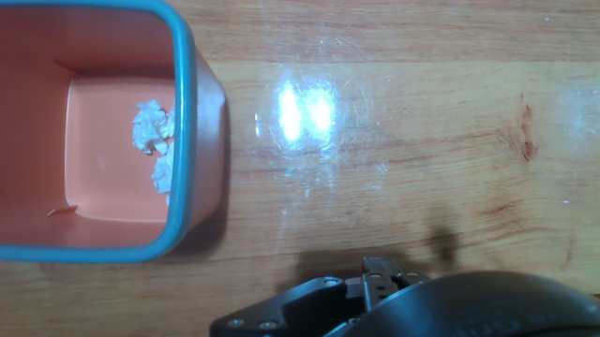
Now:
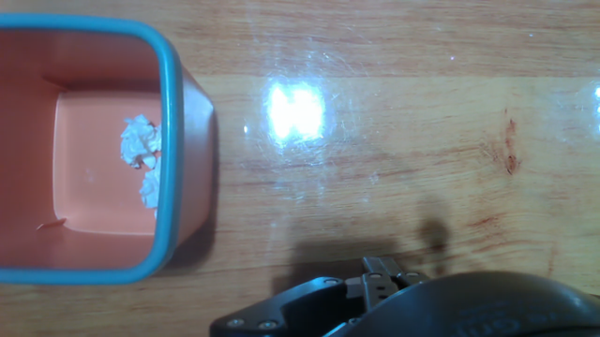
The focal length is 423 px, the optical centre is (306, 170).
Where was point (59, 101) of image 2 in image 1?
[71, 87]
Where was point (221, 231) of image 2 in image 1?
[233, 219]
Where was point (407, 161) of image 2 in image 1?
[421, 147]
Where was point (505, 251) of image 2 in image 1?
[522, 239]
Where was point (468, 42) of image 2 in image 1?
[483, 26]
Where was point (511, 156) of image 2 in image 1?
[527, 142]
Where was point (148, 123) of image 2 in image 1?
[160, 108]
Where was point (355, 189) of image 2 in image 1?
[368, 176]
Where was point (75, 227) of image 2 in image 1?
[86, 214]
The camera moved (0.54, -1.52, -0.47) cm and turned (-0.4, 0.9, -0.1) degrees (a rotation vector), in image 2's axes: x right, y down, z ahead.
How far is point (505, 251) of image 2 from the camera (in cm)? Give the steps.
Match in image 1: (522, 239)
Lens distortion: small
Corrected for the turn = (522, 239) rotated by (0.4, -0.9, 0.1) degrees = (513, 236)
Parallax in y = 236 - 251 = -15 px
Pixels from centre = 236 - 170 = 66 px
Depth = (focal length * move down - pixels from centre * move ahead) / parallax = (423 * (-1.52) - 66 * (-0.47)) / (-15) = (-642.96 - (-31.02)) / (-15) = -611.94 / (-15) = 40.8 cm
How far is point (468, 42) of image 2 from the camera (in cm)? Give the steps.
Match in image 1: (483, 26)
Lens distortion: small
Corrected for the turn = (483, 26) rotated by (0.4, -0.9, 0.1) degrees = (476, 24)
Parallax in y = 24 - 42 = -18 px
Pixels from centre = 24 - 170 = -146 px
Depth = (focal length * move down - pixels from centre * move ahead) / parallax = (423 * (-1.52) - (-146) * (-0.47)) / (-18) = (-642.96 - 68.62) / (-18) = -711.58 / (-18) = 39.5 cm
